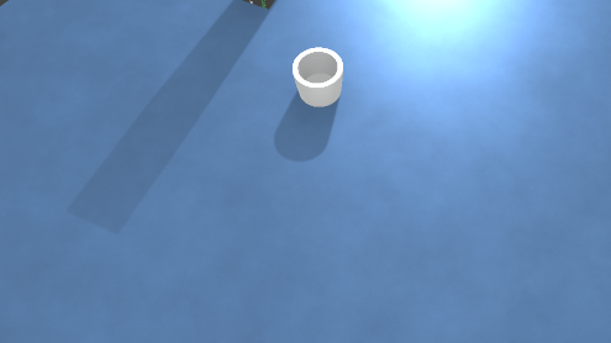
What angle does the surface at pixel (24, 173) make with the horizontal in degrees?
approx. 0°
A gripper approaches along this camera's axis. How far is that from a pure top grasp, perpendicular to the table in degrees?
approx. 30°
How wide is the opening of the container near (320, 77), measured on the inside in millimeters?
approx. 32 mm
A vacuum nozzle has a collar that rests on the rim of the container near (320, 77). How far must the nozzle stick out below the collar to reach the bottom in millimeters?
approx. 26 mm
